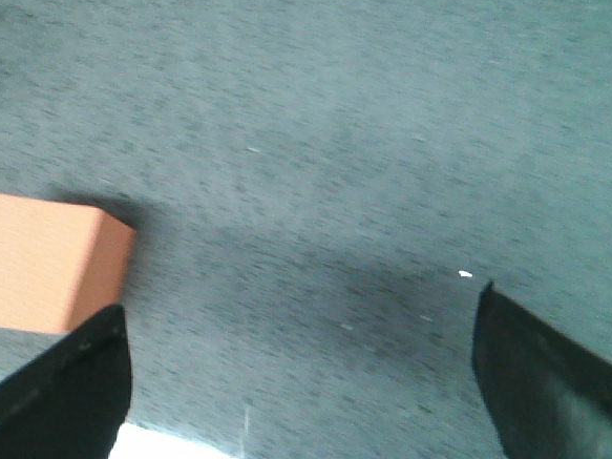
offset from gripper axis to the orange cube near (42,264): 11.6 centimeters to the left; 4.0 centimeters down.
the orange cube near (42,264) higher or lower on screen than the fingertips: Higher.
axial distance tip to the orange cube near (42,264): 11.0 centimeters.
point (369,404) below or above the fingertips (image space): Below.
